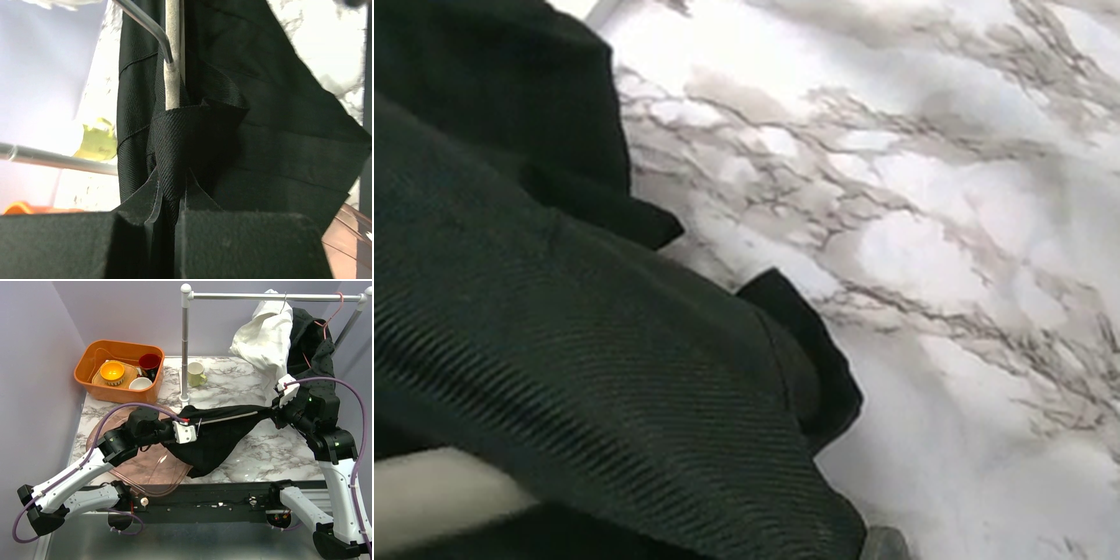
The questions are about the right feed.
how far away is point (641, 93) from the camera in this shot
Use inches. Its depth is about 20.5 inches.
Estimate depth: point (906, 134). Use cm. 51.2 centimeters, roughly.
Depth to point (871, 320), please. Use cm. 47.7 centimeters, roughly.
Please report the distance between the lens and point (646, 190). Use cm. 50.3 centimeters from the camera.
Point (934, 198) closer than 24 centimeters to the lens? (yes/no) No.
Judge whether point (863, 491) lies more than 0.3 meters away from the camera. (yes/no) Yes.
